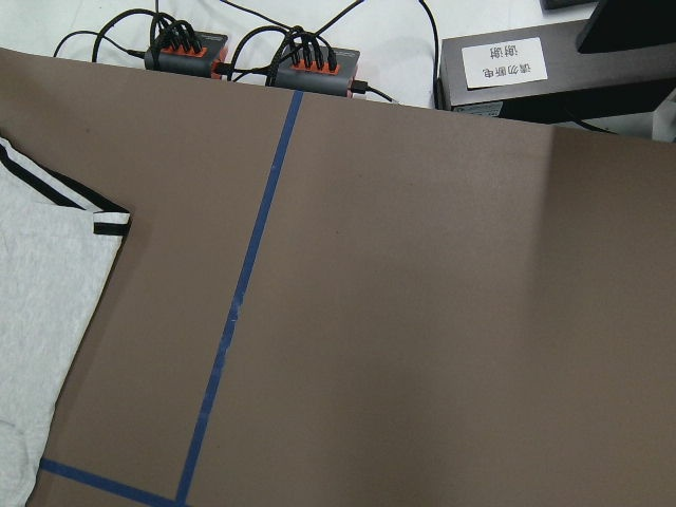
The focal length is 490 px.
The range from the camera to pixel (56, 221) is 49.7 cm.
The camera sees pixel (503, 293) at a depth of 41.9 cm.
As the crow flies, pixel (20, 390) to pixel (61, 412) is 4.6 cm.
